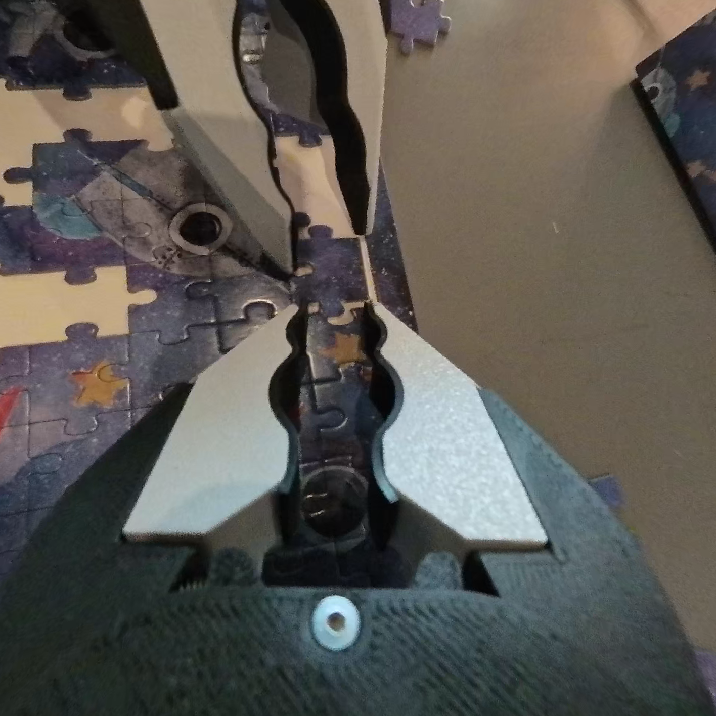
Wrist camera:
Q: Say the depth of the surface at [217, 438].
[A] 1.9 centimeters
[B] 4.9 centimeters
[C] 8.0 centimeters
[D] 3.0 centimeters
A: C
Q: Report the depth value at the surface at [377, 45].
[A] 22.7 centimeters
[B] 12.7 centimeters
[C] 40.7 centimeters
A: B
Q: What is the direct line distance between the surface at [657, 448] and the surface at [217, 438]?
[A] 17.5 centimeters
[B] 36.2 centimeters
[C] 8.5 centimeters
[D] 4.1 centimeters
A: A
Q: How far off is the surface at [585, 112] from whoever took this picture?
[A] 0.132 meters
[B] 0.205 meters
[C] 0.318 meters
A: B
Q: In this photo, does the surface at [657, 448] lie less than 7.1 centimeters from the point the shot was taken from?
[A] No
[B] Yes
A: A
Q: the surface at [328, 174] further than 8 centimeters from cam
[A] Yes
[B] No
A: A
